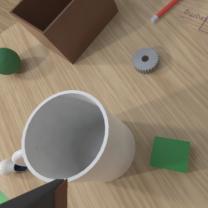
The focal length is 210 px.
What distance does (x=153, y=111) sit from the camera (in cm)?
28.5

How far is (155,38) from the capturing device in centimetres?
32.3

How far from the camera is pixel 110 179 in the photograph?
0.860 feet

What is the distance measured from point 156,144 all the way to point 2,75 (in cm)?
30.1

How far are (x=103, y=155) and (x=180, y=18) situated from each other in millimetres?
258

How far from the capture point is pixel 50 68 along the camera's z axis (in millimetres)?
374

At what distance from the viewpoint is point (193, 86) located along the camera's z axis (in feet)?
0.905

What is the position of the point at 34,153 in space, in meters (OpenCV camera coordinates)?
(-0.064, 0.047, 0.218)

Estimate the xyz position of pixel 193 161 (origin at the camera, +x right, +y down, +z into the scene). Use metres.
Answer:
(0.110, 0.071, 0.246)

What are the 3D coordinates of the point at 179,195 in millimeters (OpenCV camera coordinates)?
(89, 109, 239)

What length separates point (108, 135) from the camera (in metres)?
0.183

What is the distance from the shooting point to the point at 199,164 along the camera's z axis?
0.242m

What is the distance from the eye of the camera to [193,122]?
0.854ft

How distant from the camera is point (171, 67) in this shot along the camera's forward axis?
29.7cm
